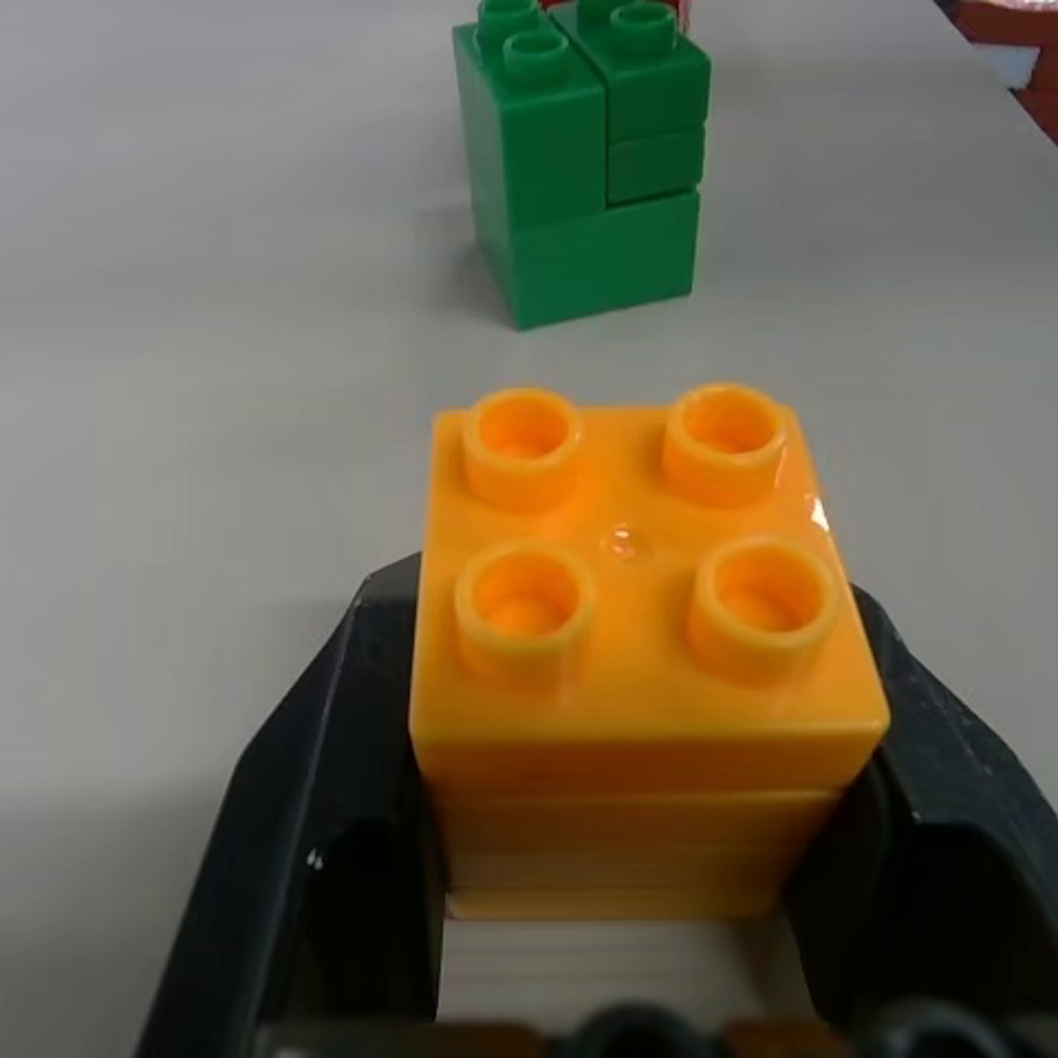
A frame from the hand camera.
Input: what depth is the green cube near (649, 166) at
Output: About 12.7 centimeters.
